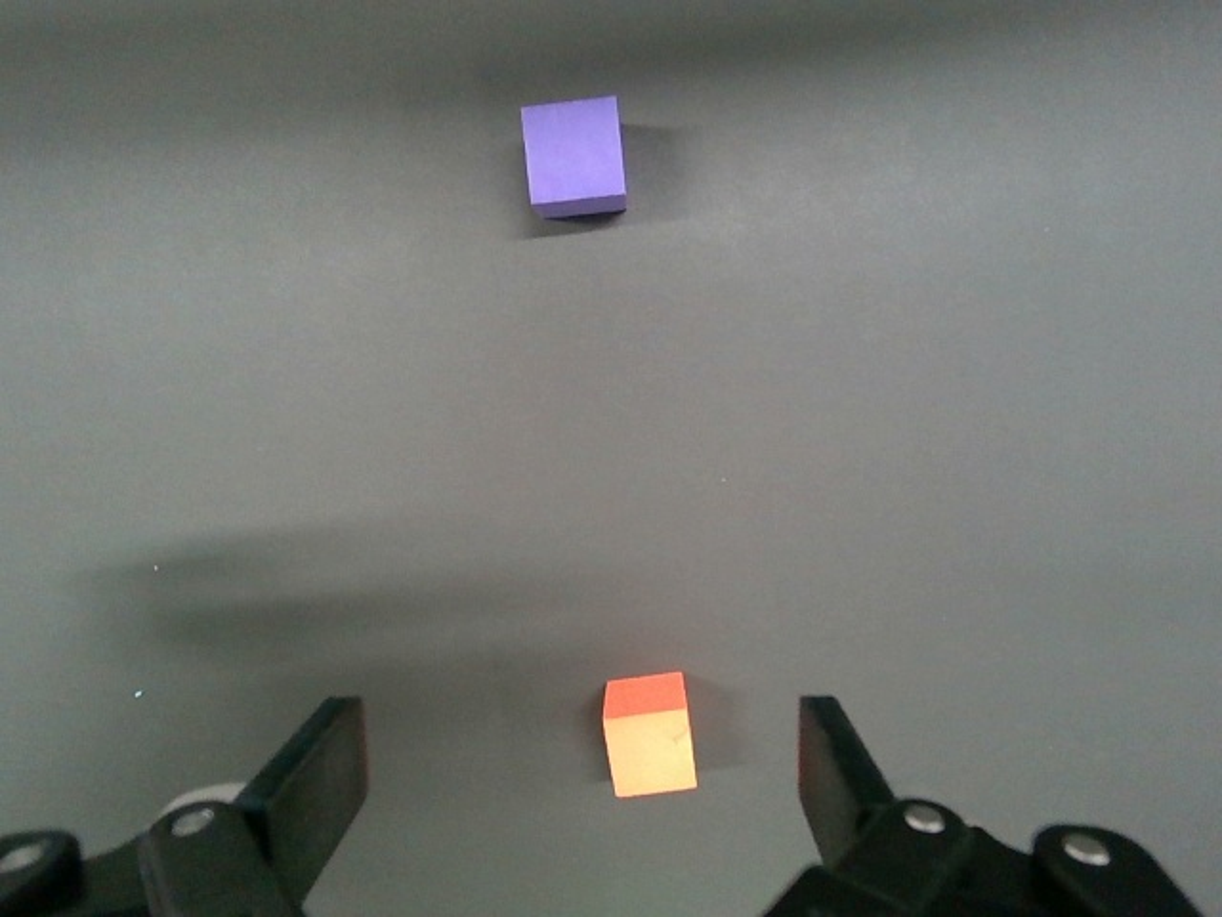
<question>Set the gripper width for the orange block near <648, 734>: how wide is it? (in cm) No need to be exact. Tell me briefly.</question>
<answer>Measured across, the orange block near <648, 734> comes to 7 cm.</answer>
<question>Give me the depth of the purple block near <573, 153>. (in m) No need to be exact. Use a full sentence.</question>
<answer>Looking through the camera, the purple block near <573, 153> is about 0.48 m away.</answer>
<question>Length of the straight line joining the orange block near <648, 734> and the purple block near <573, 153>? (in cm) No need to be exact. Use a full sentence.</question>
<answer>The vector from the orange block near <648, 734> to the purple block near <573, 153> has a length of 40 cm.</answer>
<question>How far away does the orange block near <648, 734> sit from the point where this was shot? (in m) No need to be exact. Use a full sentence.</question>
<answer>The distance between the lens and the orange block near <648, 734> is 0.53 m.</answer>
